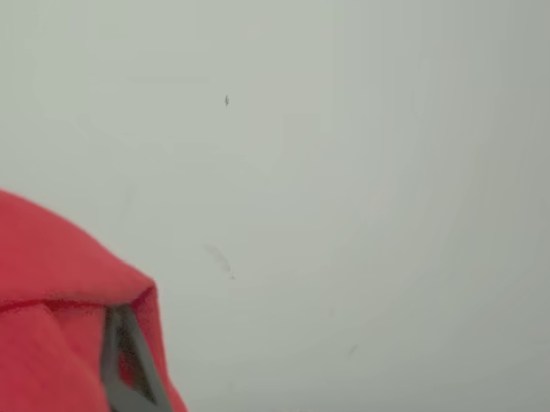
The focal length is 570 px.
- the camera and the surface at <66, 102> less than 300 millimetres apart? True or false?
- false
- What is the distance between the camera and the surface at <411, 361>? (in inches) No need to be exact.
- 26 inches
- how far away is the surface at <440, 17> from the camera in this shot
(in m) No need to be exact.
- 0.58 metres
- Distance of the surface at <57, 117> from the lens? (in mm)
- 556 millimetres
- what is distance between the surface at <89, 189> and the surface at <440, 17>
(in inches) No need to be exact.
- 14 inches
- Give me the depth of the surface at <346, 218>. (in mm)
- 614 millimetres
